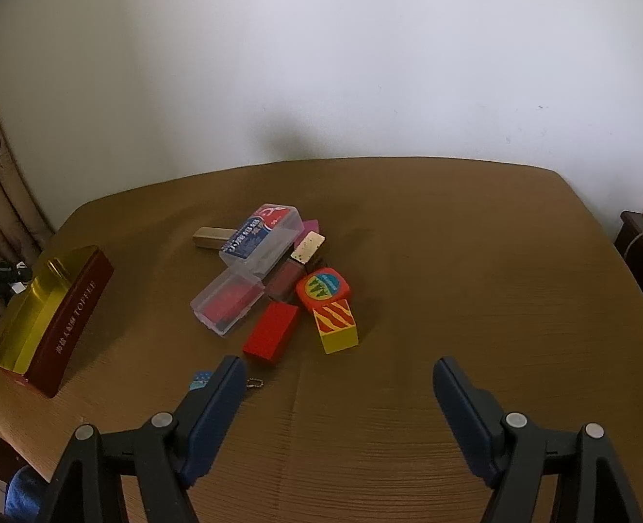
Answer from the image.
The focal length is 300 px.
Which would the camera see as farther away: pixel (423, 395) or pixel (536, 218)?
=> Pixel (536, 218)
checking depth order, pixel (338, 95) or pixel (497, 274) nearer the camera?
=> Pixel (497, 274)
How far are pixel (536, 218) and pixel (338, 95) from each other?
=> Roughly 376 mm
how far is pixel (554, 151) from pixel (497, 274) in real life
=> Roughly 398 mm
